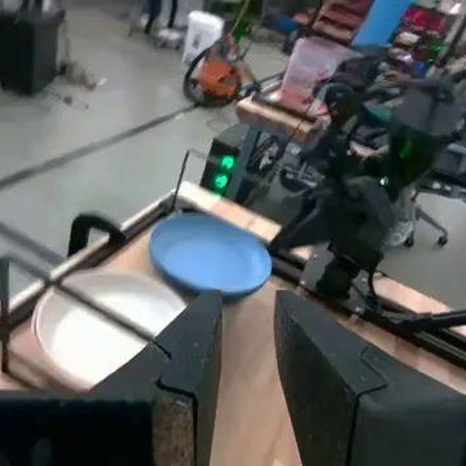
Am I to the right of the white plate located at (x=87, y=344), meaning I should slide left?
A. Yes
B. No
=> A.
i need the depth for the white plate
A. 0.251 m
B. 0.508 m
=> B.
